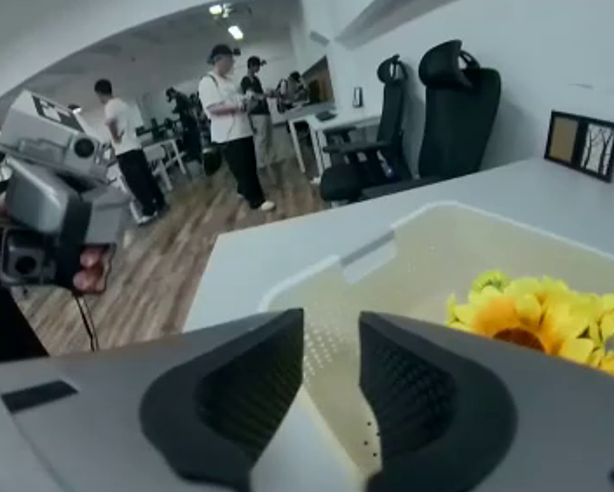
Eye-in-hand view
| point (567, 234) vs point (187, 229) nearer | Point (567, 234). |
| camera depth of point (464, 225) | 27.0cm. |
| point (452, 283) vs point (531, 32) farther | Point (531, 32). |
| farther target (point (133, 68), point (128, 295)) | Point (133, 68). |
